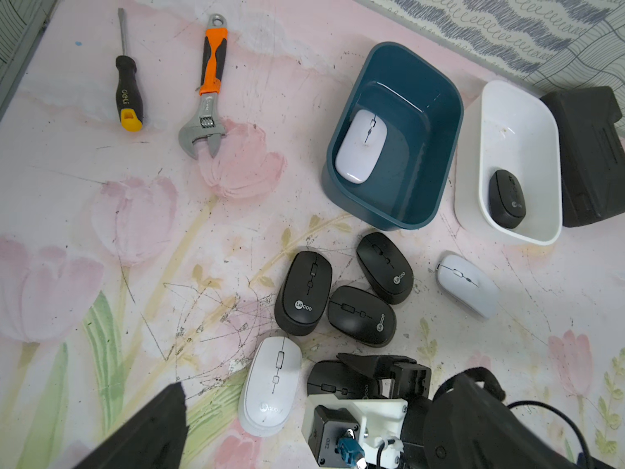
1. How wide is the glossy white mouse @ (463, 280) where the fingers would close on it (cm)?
5.6 cm
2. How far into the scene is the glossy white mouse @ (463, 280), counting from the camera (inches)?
16.1 in
